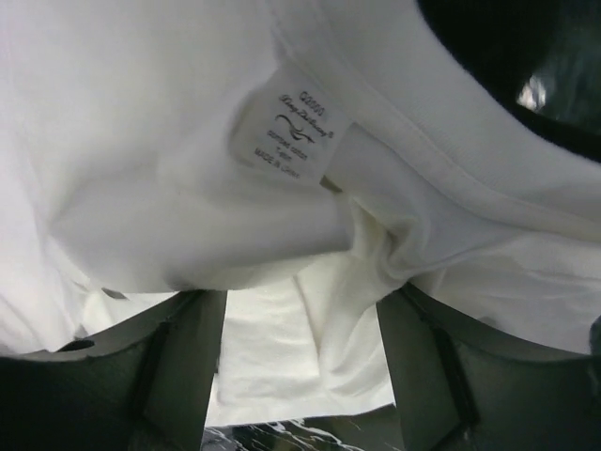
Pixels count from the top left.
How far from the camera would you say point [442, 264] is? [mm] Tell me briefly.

Point [442, 264] is at a depth of 114 millimeters.

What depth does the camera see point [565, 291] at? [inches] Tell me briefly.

From the viewpoint of this photo, point [565, 291] is 5 inches away.

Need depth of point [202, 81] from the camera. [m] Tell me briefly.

Measured from the camera, point [202, 81] is 0.11 meters away.

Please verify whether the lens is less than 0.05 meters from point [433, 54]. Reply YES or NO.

NO

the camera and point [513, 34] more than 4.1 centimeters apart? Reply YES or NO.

YES

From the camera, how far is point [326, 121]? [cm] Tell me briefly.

Point [326, 121] appears at a camera distance of 11 centimeters.

